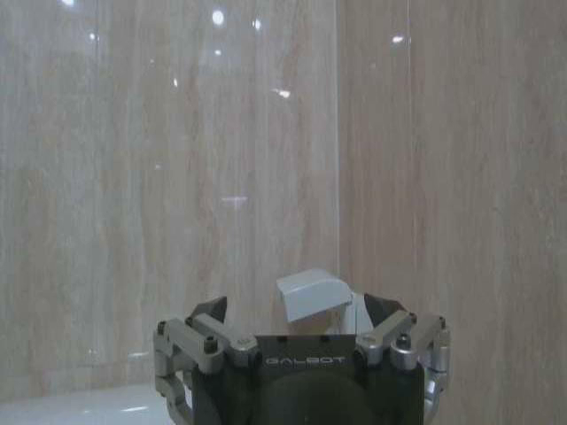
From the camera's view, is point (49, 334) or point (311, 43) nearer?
point (49, 334)

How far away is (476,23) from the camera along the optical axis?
28.5 centimetres

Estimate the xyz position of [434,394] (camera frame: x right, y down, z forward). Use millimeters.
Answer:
(79, 70, 155)

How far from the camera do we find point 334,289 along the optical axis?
17.87 inches

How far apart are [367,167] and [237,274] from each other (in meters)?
0.280

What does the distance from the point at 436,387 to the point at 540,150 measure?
0.176 meters

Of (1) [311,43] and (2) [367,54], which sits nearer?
(2) [367,54]

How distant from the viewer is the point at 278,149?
58.7 centimetres

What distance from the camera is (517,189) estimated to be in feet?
0.797

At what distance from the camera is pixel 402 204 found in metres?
0.398

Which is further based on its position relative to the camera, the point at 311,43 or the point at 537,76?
the point at 311,43

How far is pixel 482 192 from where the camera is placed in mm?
276

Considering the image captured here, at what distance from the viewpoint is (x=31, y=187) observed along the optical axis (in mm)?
493

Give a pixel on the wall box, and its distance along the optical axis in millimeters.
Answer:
[310,295], 447 millimeters

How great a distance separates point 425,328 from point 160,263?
0.489 meters

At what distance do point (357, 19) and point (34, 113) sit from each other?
0.596 m

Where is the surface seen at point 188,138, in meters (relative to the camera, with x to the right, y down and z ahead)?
(-0.192, -0.119, 0.552)

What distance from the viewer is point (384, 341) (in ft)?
0.445
